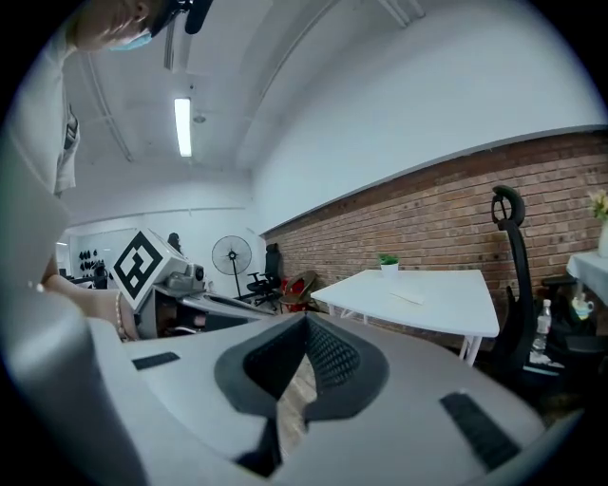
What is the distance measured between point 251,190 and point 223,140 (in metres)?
1.387

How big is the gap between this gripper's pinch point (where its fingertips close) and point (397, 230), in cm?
120.7

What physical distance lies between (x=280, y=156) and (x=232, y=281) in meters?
2.769

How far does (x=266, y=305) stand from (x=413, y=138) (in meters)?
3.084

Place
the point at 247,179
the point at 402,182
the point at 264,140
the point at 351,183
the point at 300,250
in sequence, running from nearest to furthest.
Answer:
the point at 402,182, the point at 351,183, the point at 300,250, the point at 264,140, the point at 247,179

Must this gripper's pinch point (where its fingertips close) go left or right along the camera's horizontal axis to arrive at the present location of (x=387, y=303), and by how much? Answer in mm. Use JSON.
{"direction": "right", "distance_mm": 345}

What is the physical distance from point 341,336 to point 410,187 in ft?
4.058

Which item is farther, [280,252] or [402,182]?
[280,252]

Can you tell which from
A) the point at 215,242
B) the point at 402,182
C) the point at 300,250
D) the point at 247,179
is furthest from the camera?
the point at 247,179

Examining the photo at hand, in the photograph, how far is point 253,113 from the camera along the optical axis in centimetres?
182.7

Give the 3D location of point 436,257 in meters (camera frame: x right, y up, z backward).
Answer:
(0.935, -0.119, -0.803)

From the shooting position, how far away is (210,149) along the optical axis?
2.473m

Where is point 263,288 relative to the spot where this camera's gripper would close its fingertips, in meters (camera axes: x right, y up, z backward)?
(-0.771, -0.835, -2.454)

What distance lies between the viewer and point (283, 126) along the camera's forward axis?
201.5cm

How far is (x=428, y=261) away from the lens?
85.0cm

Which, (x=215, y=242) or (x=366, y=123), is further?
(x=215, y=242)

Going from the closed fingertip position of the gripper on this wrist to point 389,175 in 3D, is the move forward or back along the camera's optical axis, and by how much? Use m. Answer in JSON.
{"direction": "forward", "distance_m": 0.809}

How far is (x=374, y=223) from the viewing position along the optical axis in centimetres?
120.2

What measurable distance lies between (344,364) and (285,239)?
257.8cm

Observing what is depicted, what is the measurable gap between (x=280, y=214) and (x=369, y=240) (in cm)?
153.6

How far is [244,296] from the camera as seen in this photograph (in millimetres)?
2990

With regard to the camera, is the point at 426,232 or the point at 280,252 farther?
the point at 280,252

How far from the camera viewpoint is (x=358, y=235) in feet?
4.451

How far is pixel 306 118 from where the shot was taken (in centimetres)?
155.1

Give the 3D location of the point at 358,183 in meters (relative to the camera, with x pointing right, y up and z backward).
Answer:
(0.461, 0.494, -1.141)

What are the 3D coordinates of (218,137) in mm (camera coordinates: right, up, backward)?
(-1701, 2058, -2211)

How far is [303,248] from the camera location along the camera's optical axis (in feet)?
7.072
